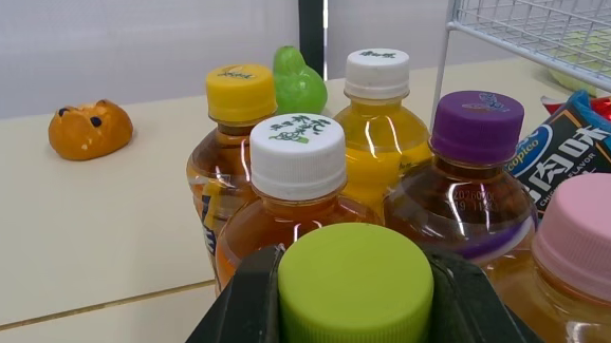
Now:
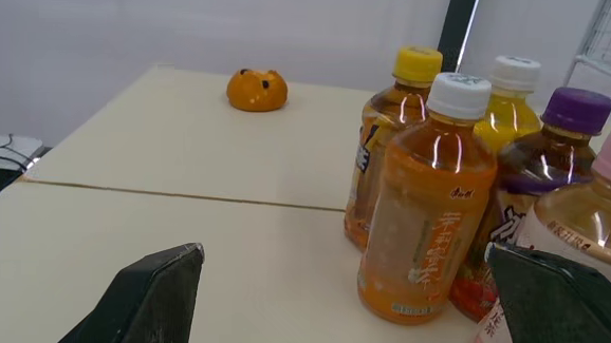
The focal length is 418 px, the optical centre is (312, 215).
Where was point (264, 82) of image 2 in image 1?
[94, 120]
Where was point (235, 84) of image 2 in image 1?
[56, 130]
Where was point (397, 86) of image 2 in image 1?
[223, 128]
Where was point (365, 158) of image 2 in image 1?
[210, 238]
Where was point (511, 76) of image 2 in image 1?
[374, 82]
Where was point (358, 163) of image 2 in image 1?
[206, 241]
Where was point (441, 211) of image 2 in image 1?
hidden
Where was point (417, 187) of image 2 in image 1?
hidden
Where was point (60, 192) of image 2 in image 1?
out of view
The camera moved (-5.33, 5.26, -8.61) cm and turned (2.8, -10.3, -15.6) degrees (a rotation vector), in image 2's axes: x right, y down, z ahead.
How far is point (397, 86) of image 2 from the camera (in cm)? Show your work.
In image 1: (223, 128)
Lens distortion: small
With the camera's turn undone = (223, 128) rotated by (-2.8, 10.3, 15.6) degrees = (322, 140)
Disparity in x = 322 - 397 = -75 px
Pixels from centre = 322 - 312 = 10 px
Depth = (focal length * move right - pixels from centre * move ahead) / disparity = (418 * (-5.33) - 10 * (-8.61)) / (-75) = (-2227.94 - (-86.1)) / (-75) = -2141.84 / (-75) = 28.6 cm
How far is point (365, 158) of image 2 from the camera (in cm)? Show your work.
In image 1: (210, 238)
Lens distortion: small
With the camera's turn undone = (210, 238) rotated by (-2.8, 10.3, 15.6) degrees = (281, 240)
Disparity in x = 281 - 365 = -84 px
Pixels from centre = 281 - 312 = -31 px
Depth = (focal length * move right - pixels from centre * move ahead) / disparity = (418 * (-5.33) - (-31) * (-8.61)) / (-84) = (-2227.94 - 266.91) / (-84) = -2494.85 / (-84) = 29.7 cm
